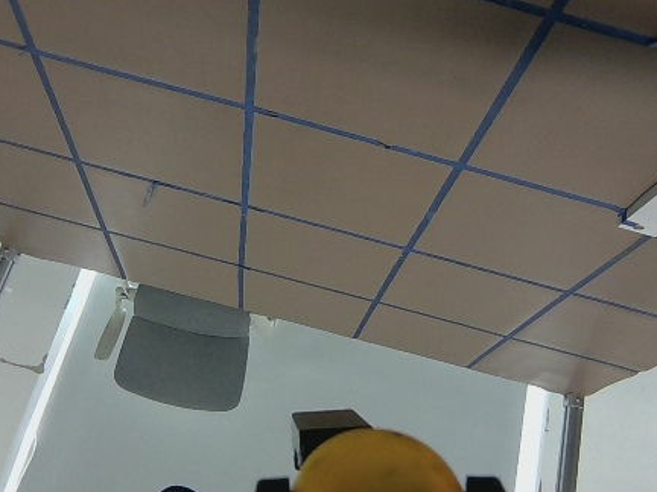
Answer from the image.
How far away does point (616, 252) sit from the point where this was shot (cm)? 88.2 cm
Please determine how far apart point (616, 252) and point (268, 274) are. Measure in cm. 56.8 cm
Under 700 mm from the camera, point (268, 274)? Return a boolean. false
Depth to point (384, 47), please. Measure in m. 0.639 m
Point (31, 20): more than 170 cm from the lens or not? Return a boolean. false
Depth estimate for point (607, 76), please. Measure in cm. 60.9 cm
